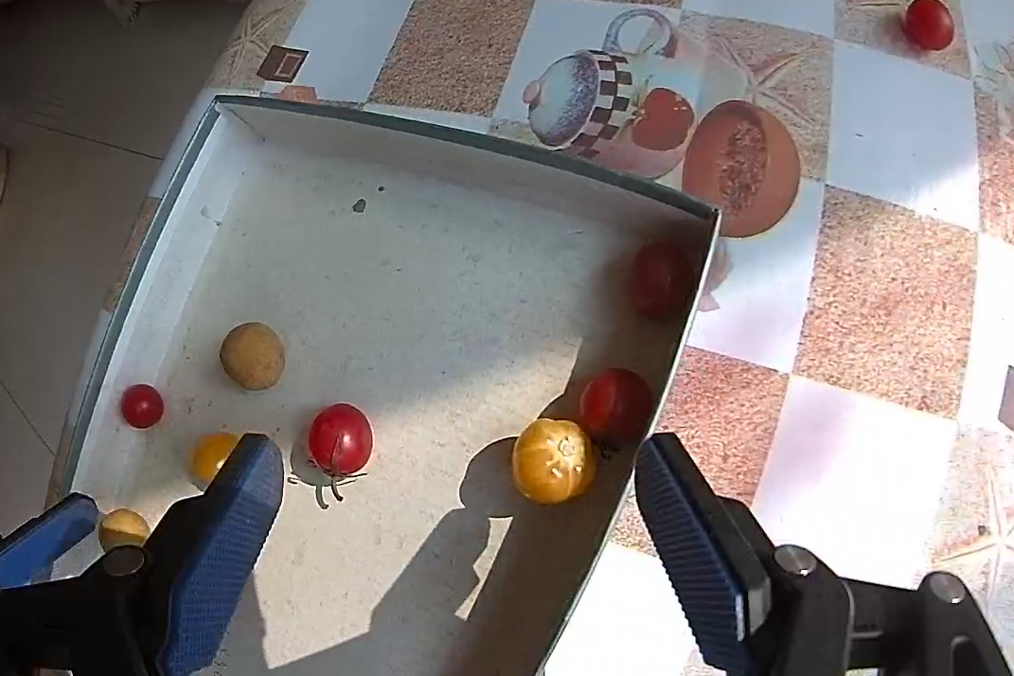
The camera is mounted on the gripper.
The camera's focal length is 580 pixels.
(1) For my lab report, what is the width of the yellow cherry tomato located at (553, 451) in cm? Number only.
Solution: 2.4
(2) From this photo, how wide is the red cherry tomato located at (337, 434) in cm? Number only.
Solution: 2.1
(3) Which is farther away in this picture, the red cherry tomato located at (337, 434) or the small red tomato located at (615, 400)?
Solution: red cherry tomato
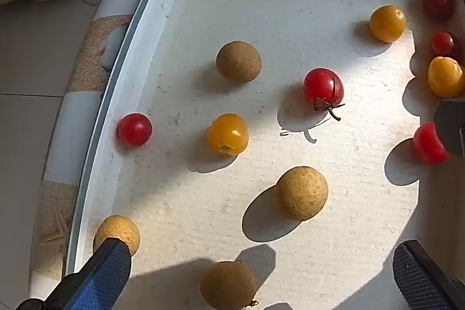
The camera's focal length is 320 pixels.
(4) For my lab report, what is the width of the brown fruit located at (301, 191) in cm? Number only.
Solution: 2.4
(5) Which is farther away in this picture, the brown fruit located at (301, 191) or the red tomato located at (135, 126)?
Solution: red tomato
